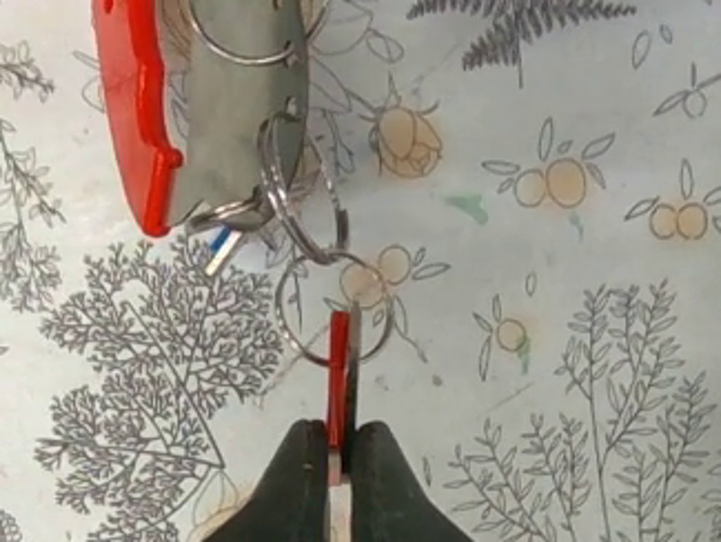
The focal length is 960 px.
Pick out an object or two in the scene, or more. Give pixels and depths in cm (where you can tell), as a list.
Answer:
- red key (338, 374)
- blue tag (222, 245)
- small ring (329, 312)
- grey strap (256, 81): 16.0 cm

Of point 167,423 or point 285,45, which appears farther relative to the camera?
point 167,423

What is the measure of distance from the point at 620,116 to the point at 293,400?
115 mm

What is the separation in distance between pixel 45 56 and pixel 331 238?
85mm

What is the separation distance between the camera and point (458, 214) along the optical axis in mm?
255

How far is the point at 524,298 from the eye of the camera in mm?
257

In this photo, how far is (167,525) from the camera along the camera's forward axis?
0.806 feet

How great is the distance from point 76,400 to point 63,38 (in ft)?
0.300

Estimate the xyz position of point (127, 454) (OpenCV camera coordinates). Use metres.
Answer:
(-0.060, 0.047, 0.245)

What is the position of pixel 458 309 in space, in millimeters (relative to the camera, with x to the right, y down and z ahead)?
(26, 11, 255)

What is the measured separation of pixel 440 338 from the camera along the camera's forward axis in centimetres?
25.4

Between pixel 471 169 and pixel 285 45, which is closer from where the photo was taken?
pixel 285 45

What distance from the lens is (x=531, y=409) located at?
25.7 cm

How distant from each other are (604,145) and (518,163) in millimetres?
24

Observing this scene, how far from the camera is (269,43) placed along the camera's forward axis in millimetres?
158

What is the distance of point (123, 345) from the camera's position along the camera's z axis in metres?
0.244

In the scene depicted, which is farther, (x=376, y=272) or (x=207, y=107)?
(x=376, y=272)

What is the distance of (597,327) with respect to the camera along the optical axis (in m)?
0.259
